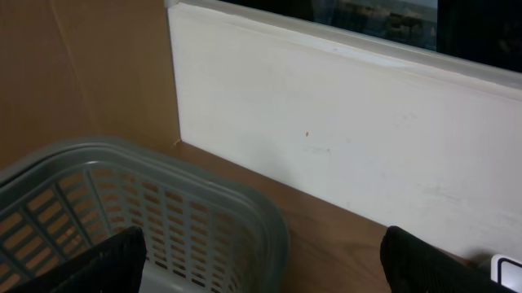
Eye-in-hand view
Q: Give the lateral move that would center the gripper on the basket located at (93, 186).
A: Left by 22.1cm.
Q: Guess how far the basket is from the lens.
A: 34.2cm.
